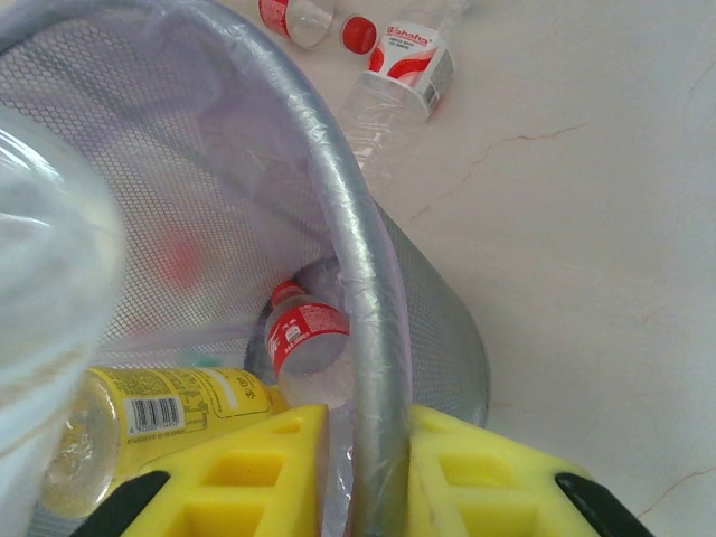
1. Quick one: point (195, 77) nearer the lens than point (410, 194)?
Yep
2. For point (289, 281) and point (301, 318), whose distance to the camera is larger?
point (289, 281)
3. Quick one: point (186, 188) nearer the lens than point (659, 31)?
Yep
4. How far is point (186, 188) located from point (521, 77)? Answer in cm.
28.5
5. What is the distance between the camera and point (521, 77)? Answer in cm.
36.5
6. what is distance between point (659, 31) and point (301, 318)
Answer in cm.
34.1
